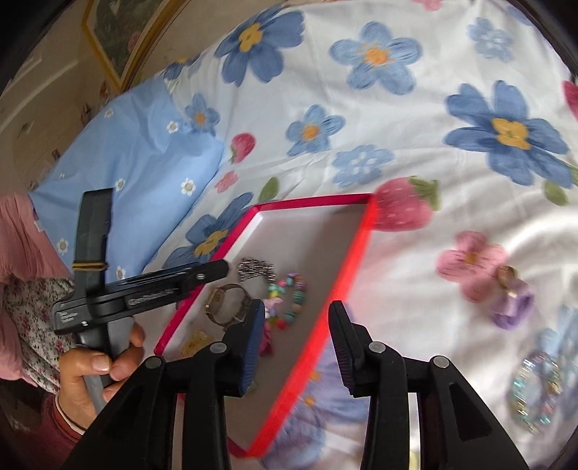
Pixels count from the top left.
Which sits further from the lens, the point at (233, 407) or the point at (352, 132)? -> the point at (352, 132)
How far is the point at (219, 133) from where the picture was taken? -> approx. 0.626 meters
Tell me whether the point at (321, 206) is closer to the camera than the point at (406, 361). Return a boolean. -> false
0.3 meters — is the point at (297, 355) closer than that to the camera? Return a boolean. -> true
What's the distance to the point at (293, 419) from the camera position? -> approx. 0.149 meters
